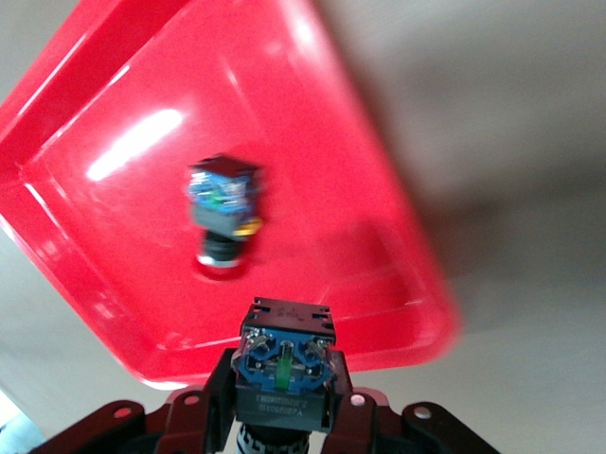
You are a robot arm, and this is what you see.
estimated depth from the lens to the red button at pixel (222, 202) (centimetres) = 21.2
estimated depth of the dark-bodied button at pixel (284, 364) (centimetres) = 12.5
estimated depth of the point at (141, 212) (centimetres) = 28.6
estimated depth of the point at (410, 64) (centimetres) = 17.2
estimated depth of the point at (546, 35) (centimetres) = 15.1
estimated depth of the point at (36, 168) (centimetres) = 30.5
